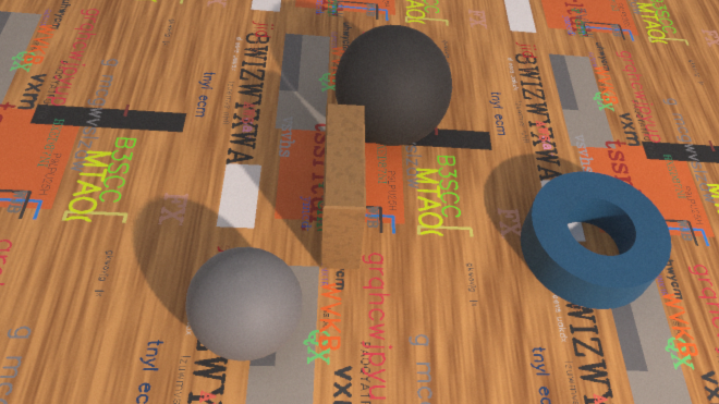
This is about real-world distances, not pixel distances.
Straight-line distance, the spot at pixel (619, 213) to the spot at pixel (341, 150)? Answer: 13.4 centimetres
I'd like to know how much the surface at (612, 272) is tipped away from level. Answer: 0°
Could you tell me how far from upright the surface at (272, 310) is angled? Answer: 42°
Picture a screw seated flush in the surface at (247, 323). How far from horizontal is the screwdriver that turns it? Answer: 40°
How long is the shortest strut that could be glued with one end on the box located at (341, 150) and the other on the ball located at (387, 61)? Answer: 0.6 centimetres
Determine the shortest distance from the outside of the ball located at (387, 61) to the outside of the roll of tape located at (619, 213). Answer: 5.8 centimetres
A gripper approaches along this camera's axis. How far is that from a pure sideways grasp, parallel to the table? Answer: 52°
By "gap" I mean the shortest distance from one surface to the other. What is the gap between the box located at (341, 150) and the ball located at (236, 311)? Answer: 1.9 centimetres
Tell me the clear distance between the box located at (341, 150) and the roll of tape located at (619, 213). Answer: 7.6 centimetres
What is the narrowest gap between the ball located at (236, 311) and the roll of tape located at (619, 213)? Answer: 10.6 centimetres
